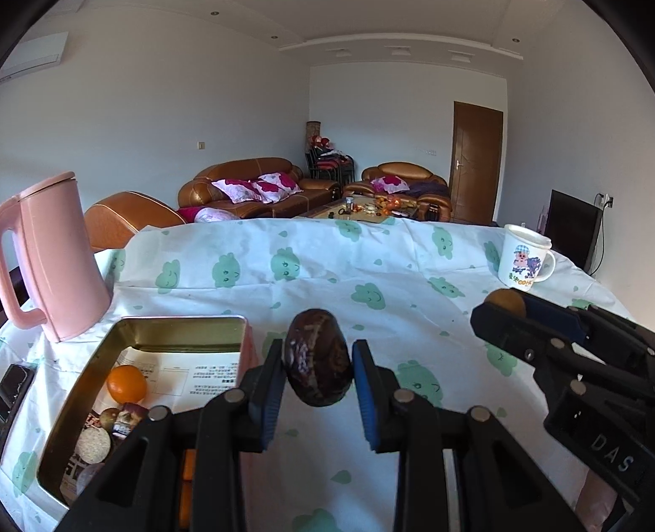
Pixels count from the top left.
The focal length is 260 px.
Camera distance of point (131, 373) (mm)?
It's about 158 millimeters away.
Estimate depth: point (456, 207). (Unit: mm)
It's roughly 3945 millimeters from the lens.
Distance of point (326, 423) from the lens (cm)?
Maybe 16.9 centimeters.
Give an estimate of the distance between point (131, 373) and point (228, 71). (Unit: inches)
140.1 inches or so.
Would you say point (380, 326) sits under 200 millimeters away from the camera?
No.
